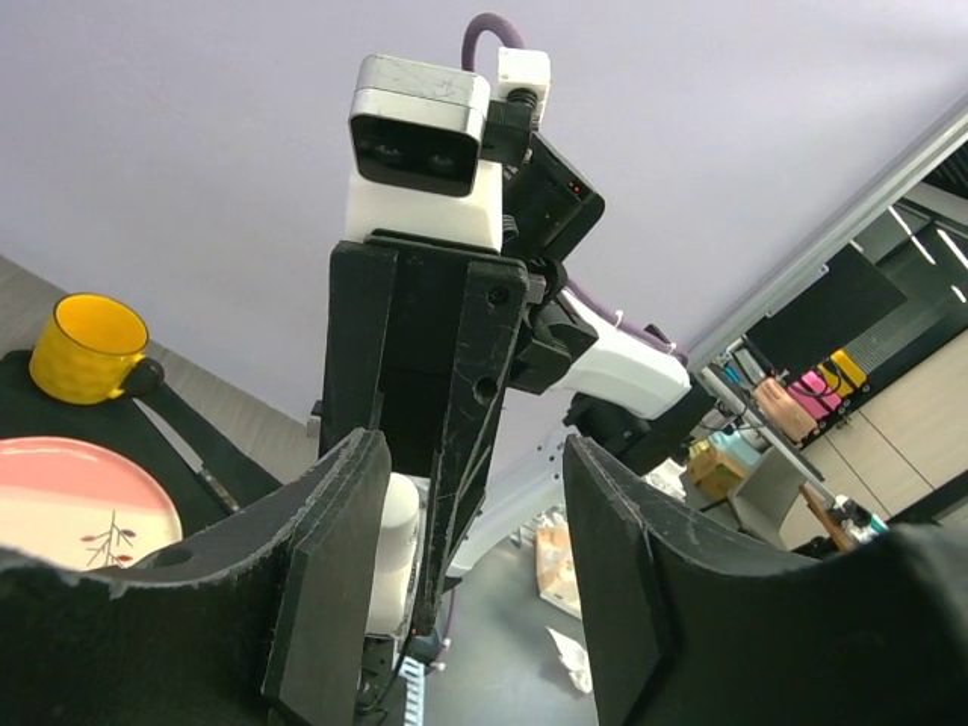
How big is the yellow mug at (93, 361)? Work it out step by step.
Real span ≈ 11.2 cm
Endpoints: (80, 294), (102, 401)
Span in the image = √((102 - 80)² + (401 - 294)²) = 109 px
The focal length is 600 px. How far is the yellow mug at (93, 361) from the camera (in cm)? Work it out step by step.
Depth = focal length · real span / span in the image = 600 · 11.2 / 109 = 61.7 cm
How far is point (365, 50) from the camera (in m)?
0.644
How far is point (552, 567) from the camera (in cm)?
93.7
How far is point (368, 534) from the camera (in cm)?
11.9
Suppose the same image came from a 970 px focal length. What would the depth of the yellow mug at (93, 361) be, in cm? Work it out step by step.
Depth = focal length · real span / span in the image = 970 · 11.2 / 109 = 99.7 cm
